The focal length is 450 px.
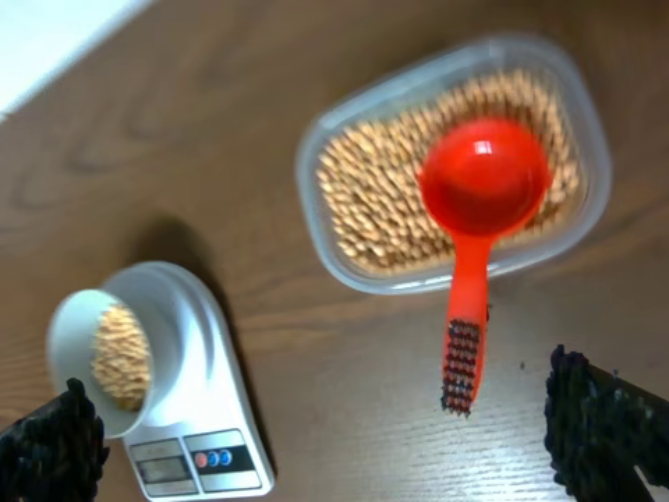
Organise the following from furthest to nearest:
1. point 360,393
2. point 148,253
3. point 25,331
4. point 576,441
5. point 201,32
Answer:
point 25,331 > point 148,253 > point 201,32 > point 360,393 > point 576,441

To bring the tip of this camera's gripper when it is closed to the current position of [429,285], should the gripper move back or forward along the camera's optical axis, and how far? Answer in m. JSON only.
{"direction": "forward", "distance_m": 0.163}

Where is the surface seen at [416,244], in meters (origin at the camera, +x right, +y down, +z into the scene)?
(0.050, -0.004, 0.284)

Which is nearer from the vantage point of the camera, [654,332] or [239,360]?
[654,332]

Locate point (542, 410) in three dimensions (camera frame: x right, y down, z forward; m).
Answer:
(0.040, 0.030, 0.089)

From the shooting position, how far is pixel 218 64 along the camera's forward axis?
0.390 meters

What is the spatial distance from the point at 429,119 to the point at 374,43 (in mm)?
97

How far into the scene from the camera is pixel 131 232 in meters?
0.441

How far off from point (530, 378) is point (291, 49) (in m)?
0.301

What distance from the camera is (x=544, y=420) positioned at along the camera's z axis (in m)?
0.089

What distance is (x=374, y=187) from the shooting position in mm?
287

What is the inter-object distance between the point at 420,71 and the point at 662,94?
0.144m

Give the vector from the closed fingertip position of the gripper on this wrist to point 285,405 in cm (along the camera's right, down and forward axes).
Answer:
(-3.6, 9.6, 28.6)

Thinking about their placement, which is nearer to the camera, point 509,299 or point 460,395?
point 460,395

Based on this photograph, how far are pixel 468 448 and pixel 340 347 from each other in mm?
114

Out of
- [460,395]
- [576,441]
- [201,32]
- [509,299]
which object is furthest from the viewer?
[201,32]

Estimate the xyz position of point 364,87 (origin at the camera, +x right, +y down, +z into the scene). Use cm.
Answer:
(2.2, -12.3, 33.9)

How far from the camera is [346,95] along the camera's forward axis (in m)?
0.345

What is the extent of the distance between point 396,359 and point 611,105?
0.216 metres

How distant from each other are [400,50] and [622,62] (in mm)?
137

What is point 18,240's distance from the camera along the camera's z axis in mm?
516

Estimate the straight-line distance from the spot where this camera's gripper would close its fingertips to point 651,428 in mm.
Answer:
59

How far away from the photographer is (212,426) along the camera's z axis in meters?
0.385

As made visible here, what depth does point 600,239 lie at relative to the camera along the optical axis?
0.287 metres

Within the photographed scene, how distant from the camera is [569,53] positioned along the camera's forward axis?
11.33 inches

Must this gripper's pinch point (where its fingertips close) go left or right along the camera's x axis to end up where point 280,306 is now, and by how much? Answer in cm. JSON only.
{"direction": "left", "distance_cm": 3.9}
